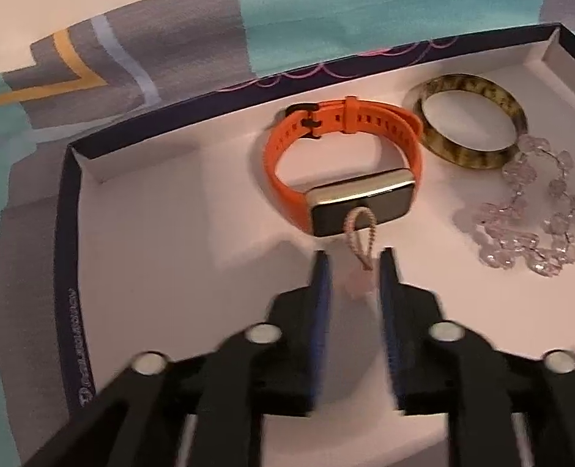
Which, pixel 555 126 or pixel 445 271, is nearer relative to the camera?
pixel 445 271

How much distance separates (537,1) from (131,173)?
328 mm

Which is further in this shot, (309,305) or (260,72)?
(260,72)

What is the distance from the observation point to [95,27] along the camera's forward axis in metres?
0.184

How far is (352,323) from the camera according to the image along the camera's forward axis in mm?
134

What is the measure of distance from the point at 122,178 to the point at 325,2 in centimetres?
15.8

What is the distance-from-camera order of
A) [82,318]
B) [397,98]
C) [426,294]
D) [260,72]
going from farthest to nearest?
[260,72]
[397,98]
[82,318]
[426,294]

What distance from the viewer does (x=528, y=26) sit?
6.53 inches

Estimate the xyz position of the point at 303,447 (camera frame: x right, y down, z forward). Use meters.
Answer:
(0.002, 0.075, 0.116)

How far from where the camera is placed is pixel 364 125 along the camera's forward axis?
168 mm

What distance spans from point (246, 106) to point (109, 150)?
0.070 metres

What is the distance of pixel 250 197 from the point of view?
0.532ft

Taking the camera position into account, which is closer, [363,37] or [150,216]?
[150,216]

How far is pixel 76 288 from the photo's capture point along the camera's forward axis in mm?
132

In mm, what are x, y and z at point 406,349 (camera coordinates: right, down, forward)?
(25, 27, 79)

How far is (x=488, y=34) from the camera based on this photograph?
165 millimetres

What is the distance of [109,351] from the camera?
0.130 m

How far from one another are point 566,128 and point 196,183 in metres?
0.200

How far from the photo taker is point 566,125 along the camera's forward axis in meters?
0.164

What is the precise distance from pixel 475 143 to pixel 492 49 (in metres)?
0.067

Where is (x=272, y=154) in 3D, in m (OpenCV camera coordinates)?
(-0.007, -0.033, 0.156)

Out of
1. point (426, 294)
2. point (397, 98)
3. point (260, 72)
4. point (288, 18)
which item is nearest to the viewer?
point (426, 294)
